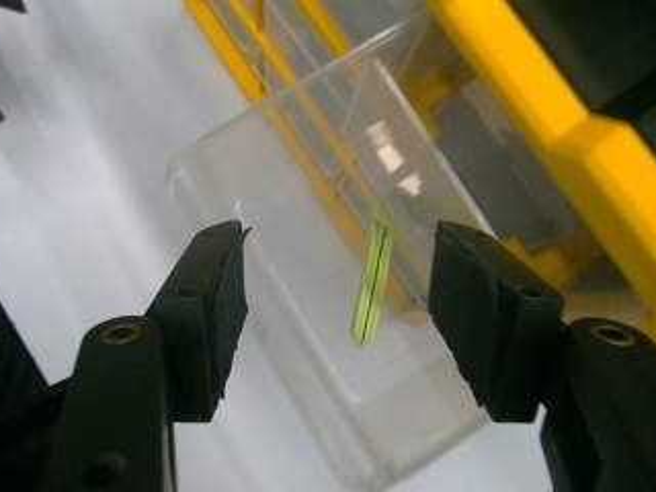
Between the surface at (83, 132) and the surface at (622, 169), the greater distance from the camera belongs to the surface at (83, 132).
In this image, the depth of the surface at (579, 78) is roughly 17.7 cm.
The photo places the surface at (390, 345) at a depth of 43.1 cm.
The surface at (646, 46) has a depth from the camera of 18.2 cm.
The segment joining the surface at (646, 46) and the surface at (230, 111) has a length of 34.5 cm.
